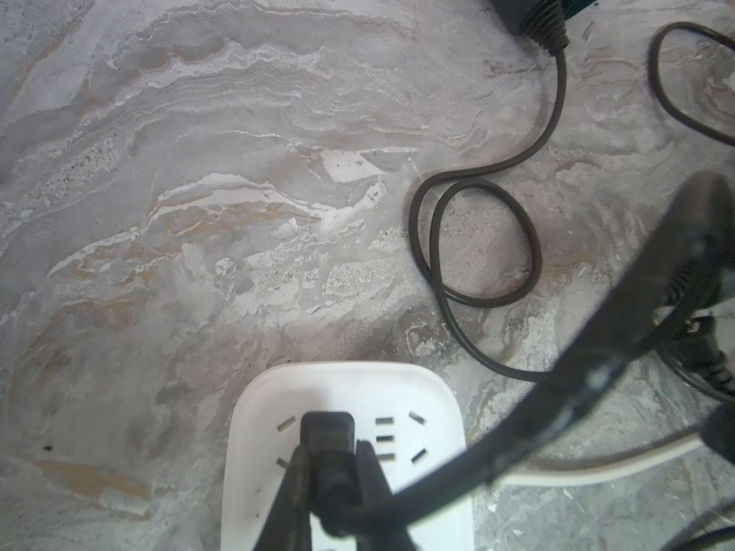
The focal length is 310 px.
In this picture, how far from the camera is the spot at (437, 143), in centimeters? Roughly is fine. 20 centimeters
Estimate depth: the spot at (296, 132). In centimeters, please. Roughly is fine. 17 centimeters
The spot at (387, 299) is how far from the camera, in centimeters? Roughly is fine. 16 centimeters
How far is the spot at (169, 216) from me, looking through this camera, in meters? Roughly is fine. 0.14 meters
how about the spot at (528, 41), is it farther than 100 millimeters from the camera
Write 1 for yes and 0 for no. 1
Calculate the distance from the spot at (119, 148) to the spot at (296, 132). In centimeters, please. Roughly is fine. 9 centimeters
